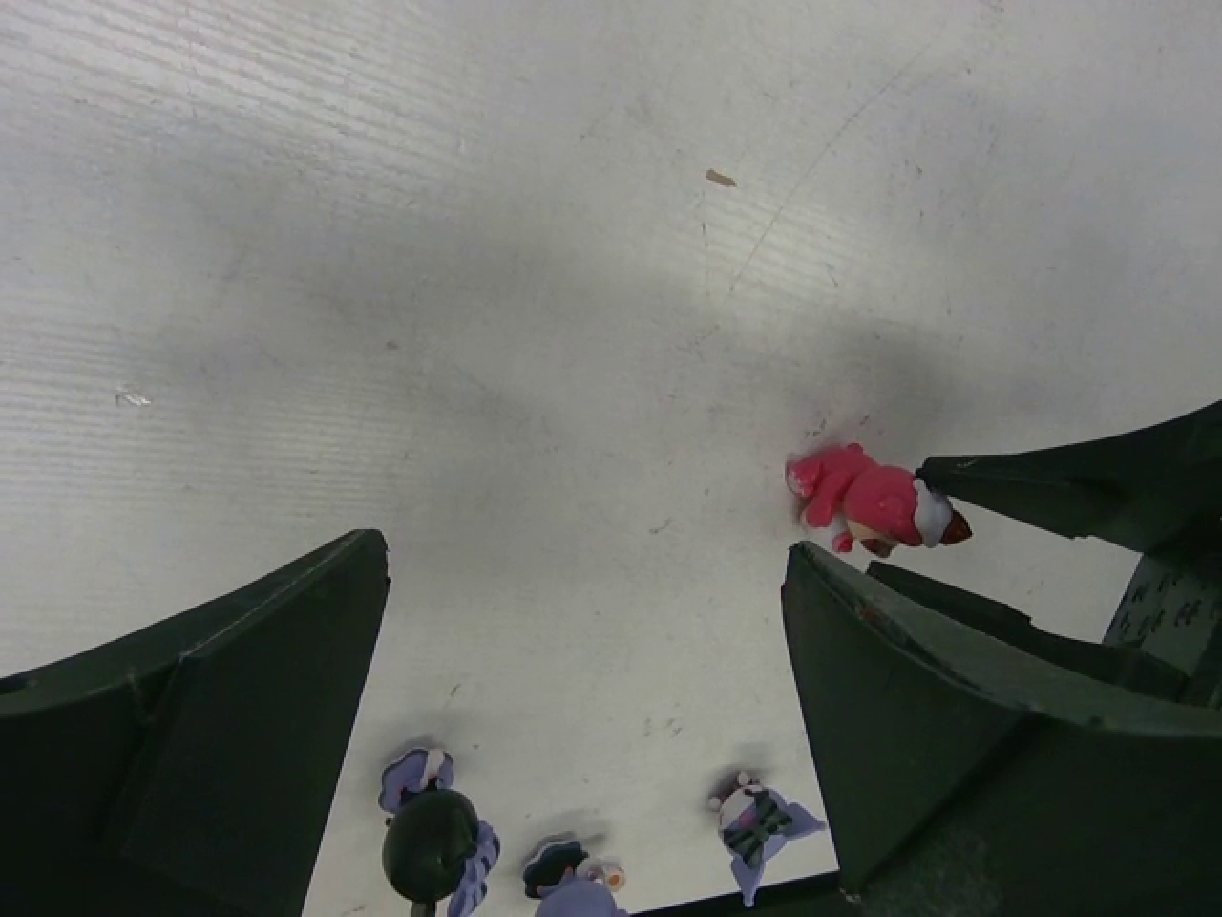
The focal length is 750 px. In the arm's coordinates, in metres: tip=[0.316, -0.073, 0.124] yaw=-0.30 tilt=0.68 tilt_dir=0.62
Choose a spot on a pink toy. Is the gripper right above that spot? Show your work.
Pink toy: at (875, 505)
Spot straight below the gripper: (447, 408)
Offset right in the image ≈ 0.149 m
Offset up in the image ≈ -0.045 m
Image right, in the arm's axes = (cos(yaw), sin(yaw)) = (cos(-0.30), sin(-0.30)) = (0.955, -0.296)
Image up, in the arm's axes = (-sin(yaw), cos(yaw)) = (0.296, 0.955)
Move = offset right × image right + offset up × image up = 0.149 × (0.955, -0.296) + (-0.045) × (0.296, 0.955) = (0.129, -0.087) m
New position = tip + move = (0.316, -0.073) + (0.129, -0.087) = (0.445, -0.160) m
Distance to move = √(0.129² + (-0.087)²) = 0.156 m
Lined up (within 0.02 m)? 0.156 ≥ 0.02, so no
